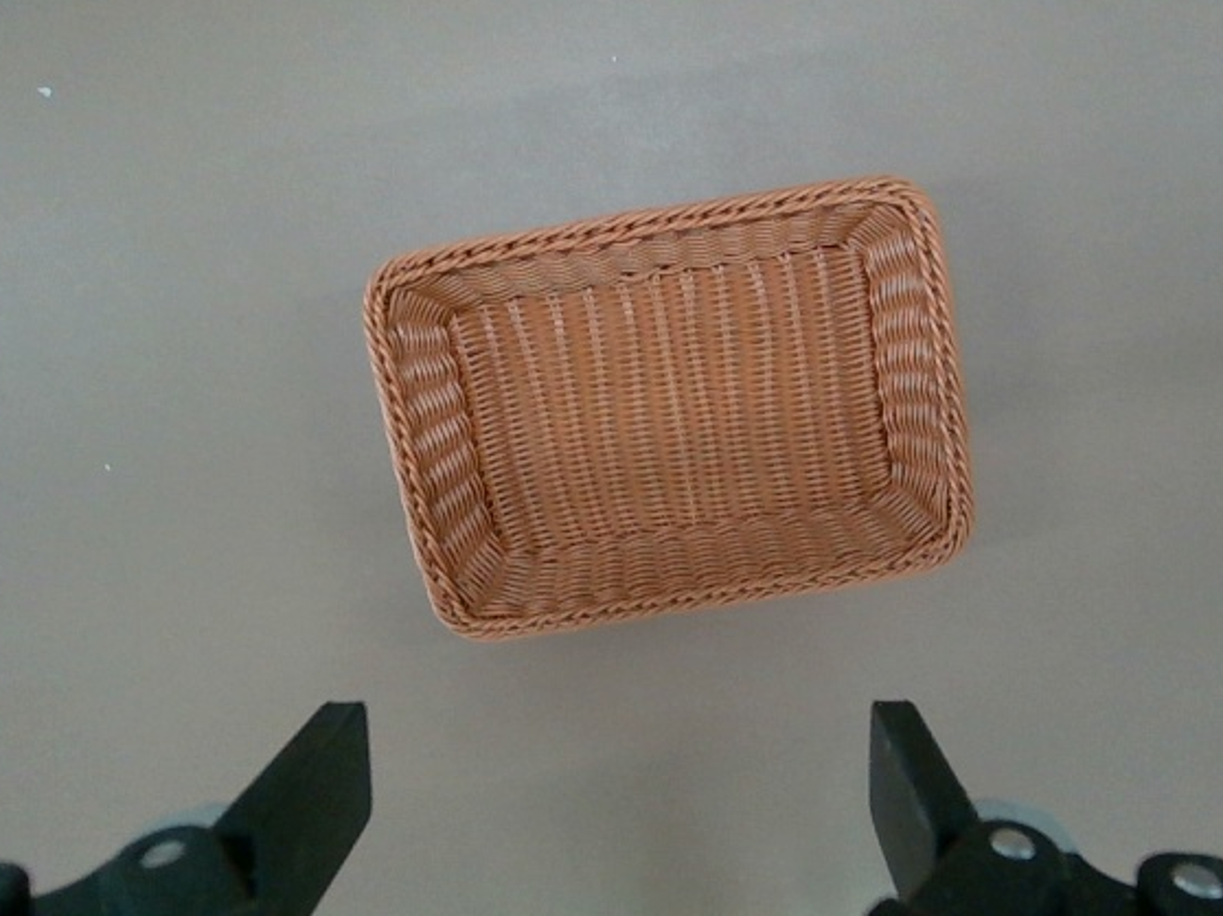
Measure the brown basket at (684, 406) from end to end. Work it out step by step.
Real size: about 33.9 cm
Endpoints: (393, 453), (955, 364)
Size in pixels = sqrt((955 - 393)^2 + (453 - 364)^2) = 569 px
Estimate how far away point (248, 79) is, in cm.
53.1
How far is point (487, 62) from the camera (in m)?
0.532
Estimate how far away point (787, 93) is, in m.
0.538
